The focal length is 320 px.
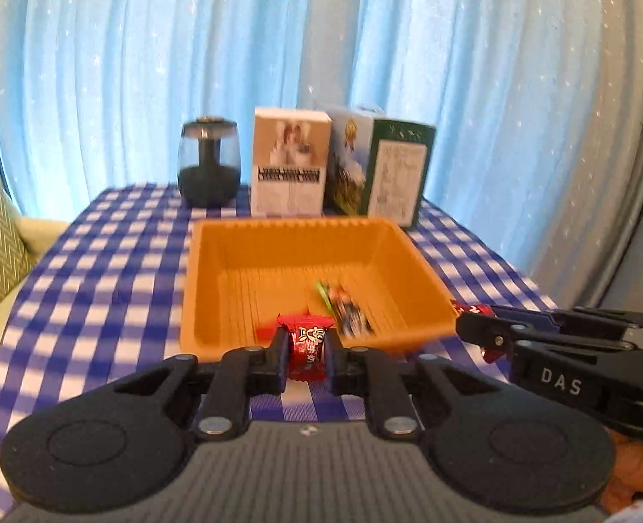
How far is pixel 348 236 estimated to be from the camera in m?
0.43

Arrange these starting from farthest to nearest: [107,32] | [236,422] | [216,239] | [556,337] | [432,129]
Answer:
[107,32], [432,129], [216,239], [556,337], [236,422]

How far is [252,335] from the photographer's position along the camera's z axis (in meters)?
0.33

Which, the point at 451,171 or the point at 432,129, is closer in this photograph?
the point at 432,129

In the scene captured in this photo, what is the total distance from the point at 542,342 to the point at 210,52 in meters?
0.87

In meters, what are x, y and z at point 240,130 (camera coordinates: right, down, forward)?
(-0.216, -0.353, 0.784)

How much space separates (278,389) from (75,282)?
40.4 centimetres

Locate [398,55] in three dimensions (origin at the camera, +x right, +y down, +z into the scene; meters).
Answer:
(0.199, -0.513, 0.654)

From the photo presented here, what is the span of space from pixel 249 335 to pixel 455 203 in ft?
2.63

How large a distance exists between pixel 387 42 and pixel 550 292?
1.15m

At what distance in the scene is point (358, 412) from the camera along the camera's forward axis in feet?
0.87

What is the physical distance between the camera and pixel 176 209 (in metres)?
0.55

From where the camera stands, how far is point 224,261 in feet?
1.31

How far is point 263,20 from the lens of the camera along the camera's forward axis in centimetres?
64.6

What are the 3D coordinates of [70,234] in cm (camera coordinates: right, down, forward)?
(-44.1, -4.6, 42.6)

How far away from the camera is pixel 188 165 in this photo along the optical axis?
1.774 ft

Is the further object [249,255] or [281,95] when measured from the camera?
[281,95]

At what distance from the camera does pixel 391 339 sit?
0.27 metres

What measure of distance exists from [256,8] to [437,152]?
0.65 m

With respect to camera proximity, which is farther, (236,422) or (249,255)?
(249,255)

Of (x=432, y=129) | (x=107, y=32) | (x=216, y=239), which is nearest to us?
(x=216, y=239)

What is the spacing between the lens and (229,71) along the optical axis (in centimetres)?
68.5

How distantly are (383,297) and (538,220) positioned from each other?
899 mm
